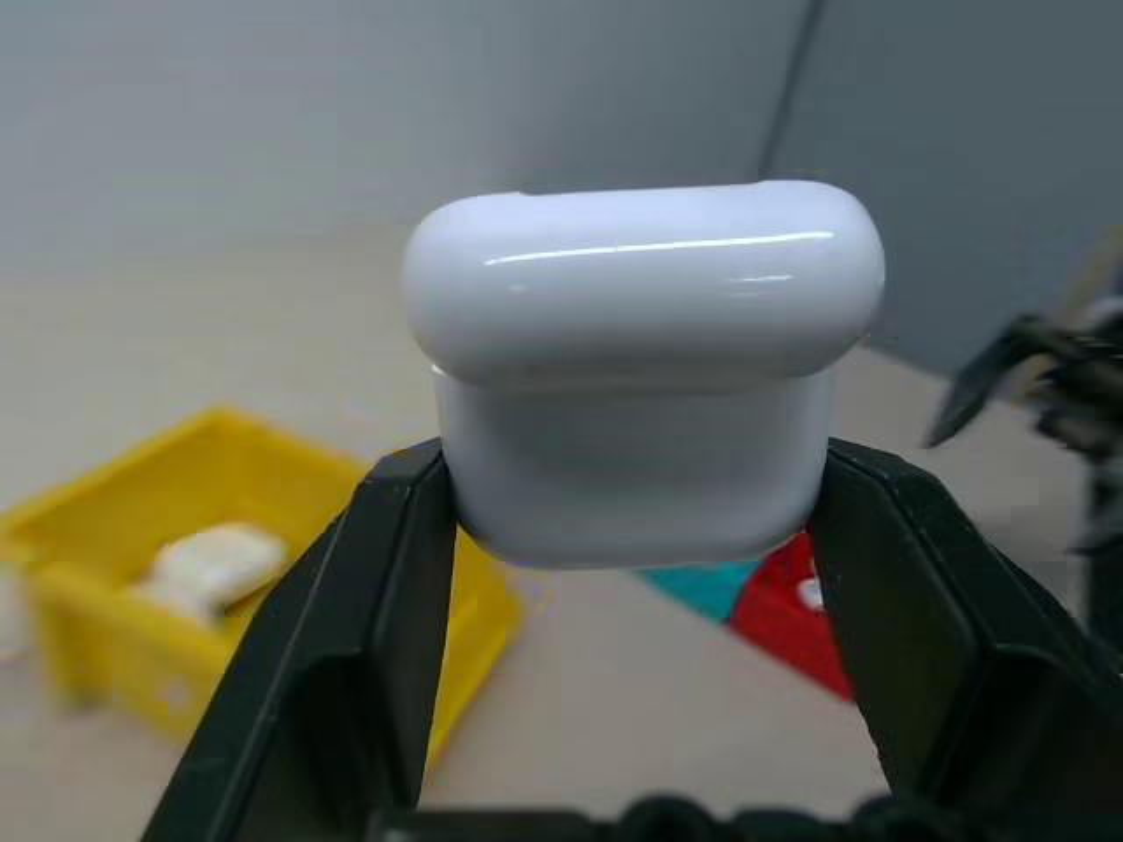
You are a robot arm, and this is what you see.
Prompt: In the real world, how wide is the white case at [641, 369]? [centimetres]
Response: 4.5 centimetres

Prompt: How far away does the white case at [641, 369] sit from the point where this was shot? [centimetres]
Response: 7.2 centimetres

